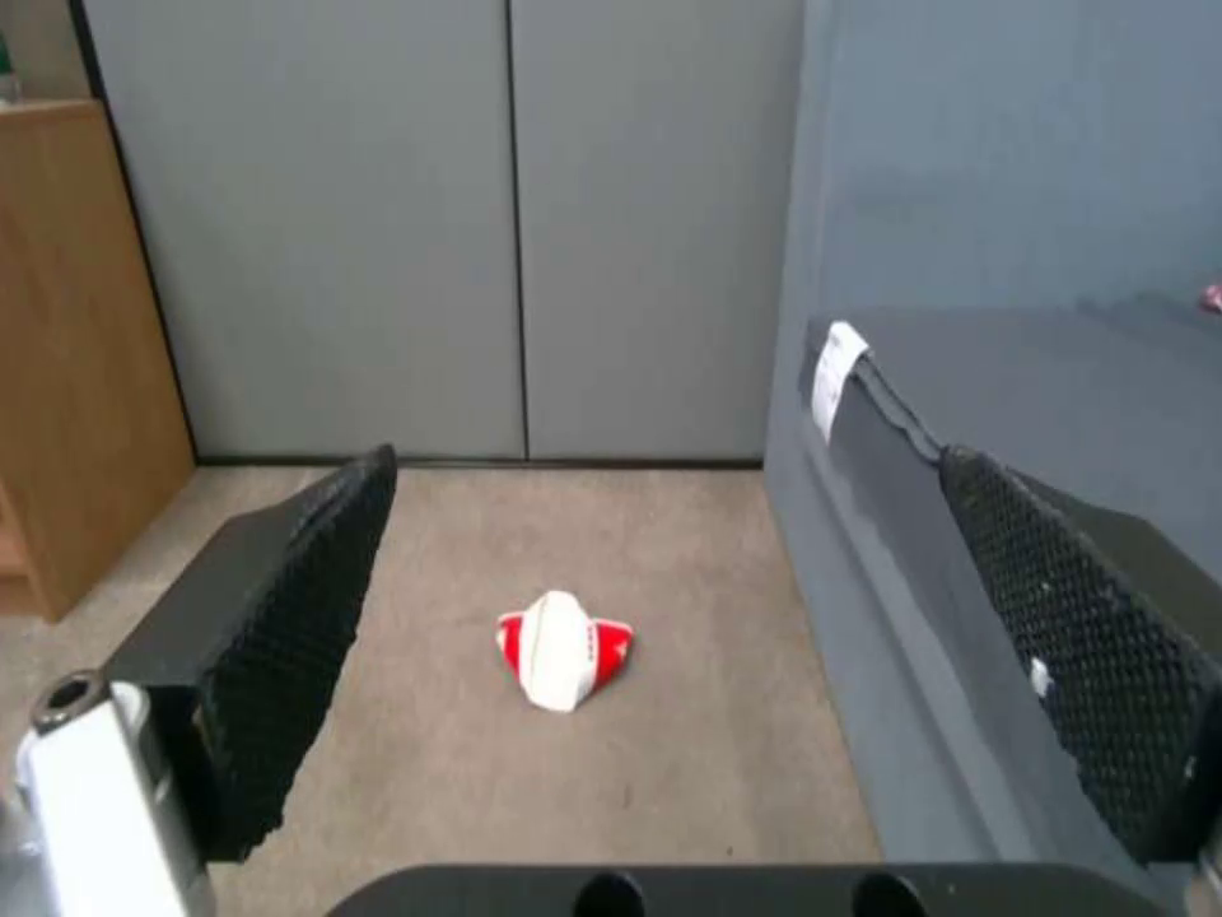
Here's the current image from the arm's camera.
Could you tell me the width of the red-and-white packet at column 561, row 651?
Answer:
approx. 127 millimetres
